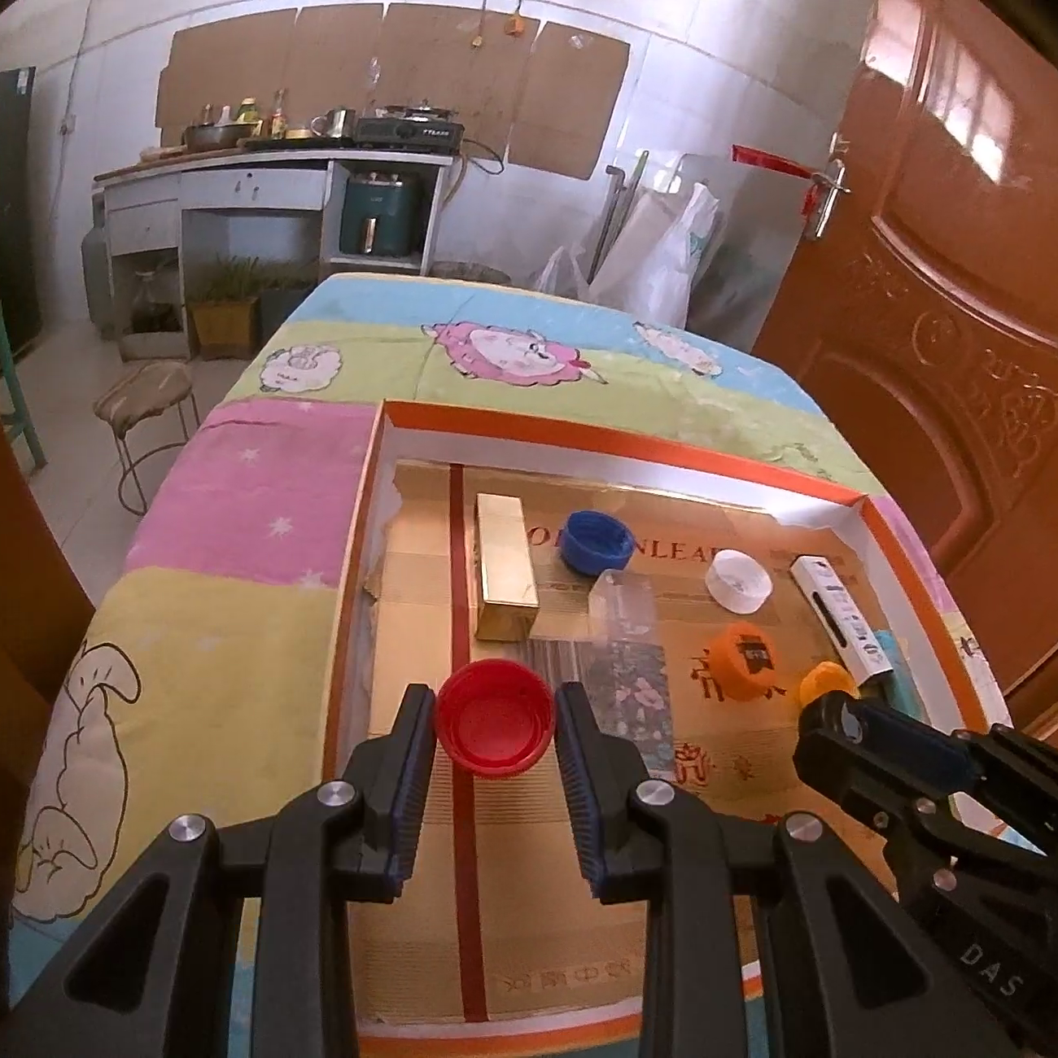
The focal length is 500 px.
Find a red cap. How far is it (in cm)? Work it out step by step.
Location: (495, 719)
Endpoints: (495, 658), (495, 779)
Size in the image = 779 - 658 = 121 px
Physical size ~ 3.1 cm
Distance from the camera = focal length * physical size / size in the image = 500 * 3.1 / 121 = 12.8 cm
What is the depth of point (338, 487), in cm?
21.0
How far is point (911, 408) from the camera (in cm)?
51.9
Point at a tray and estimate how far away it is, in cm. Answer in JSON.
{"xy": [633, 444], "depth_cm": 23.2}
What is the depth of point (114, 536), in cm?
92.0
